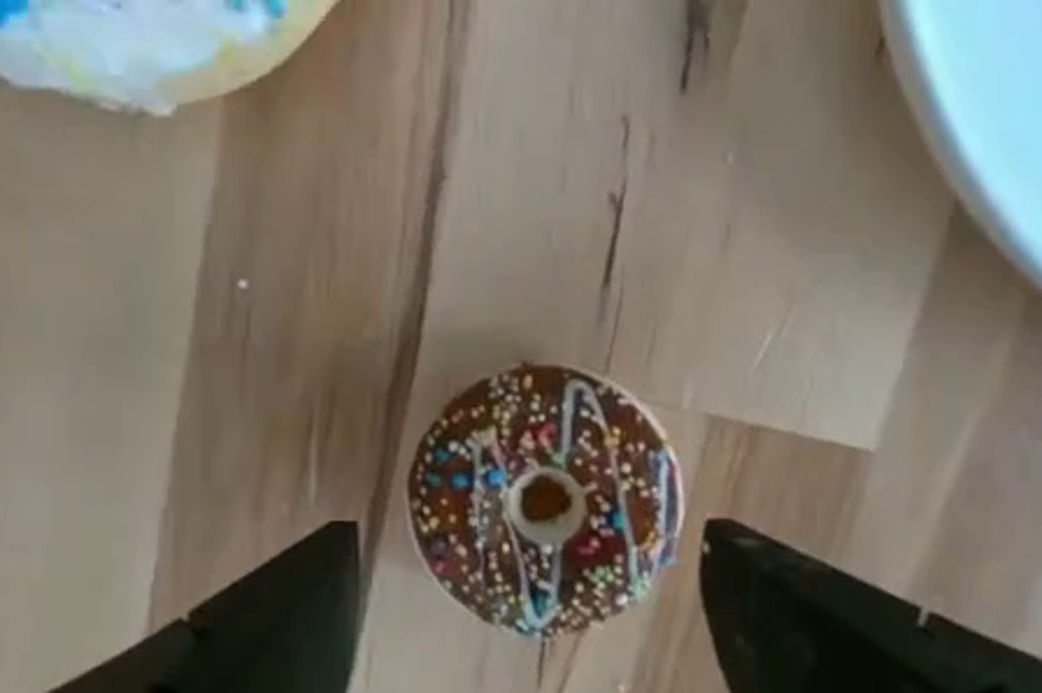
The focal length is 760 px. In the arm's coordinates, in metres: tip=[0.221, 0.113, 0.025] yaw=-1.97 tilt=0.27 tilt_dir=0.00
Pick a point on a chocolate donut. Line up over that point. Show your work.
Chocolate donut: pixel (545, 487)
Where the gripper would land: (540, 518)
Gap right in the picture: about 0.001 m
Gap up in the picture: about 0.006 m
Picture right, in the arm's axes = (cos(yaw), sin(yaw)) = (cos(-1.97), sin(-1.97)) = (-0.389, -0.921)
Picture up, in the arm's axes = (-sin(yaw), cos(yaw)) = (0.921, -0.389)
Move = gap right * picture right + gap up * picture up = 0.001 * (-0.389, -0.921) + 0.006 * (0.921, -0.389) = (0.005, -0.003) m
Goal = tip + move = (0.221, 0.113) + (0.005, -0.003) = (0.226, 0.110) m
Distance to move = sqrt(0.005^2 + (-0.003)^2) = 0.006 m
Lined up to begin with (within 0.02 m)? 0.006 < 0.02, so yes
